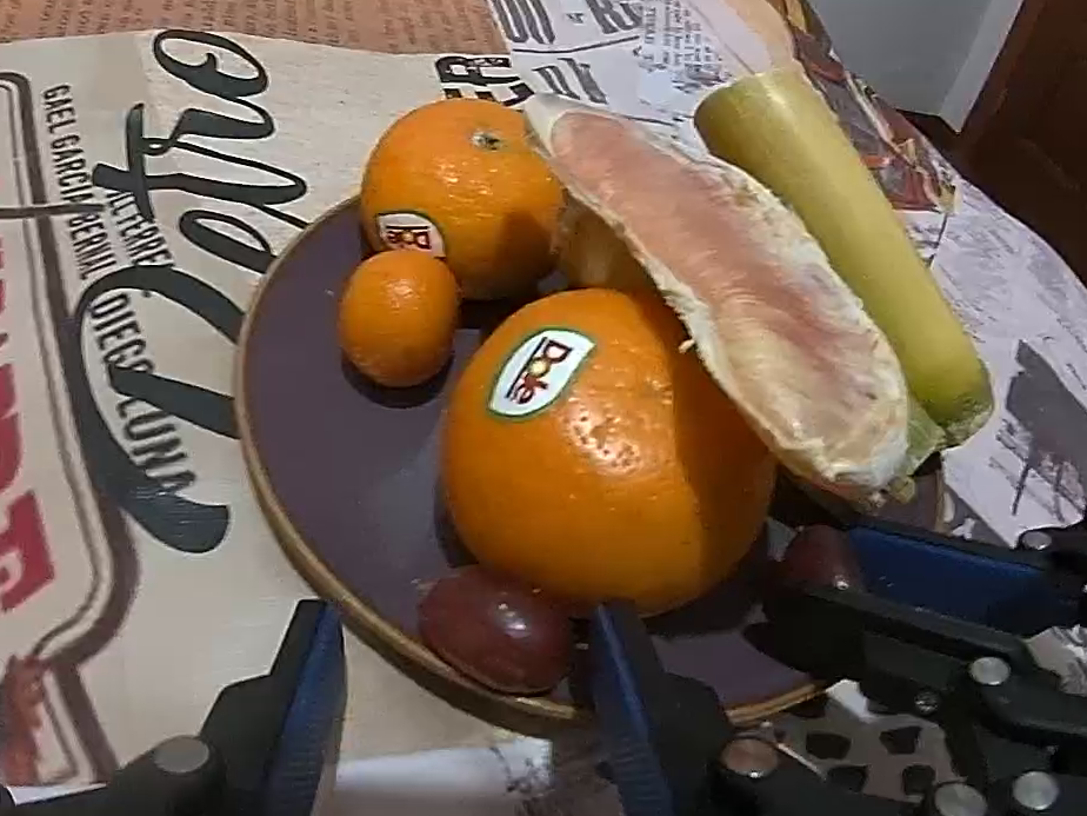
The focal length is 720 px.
The mandarin has a width of 2.9 cm.
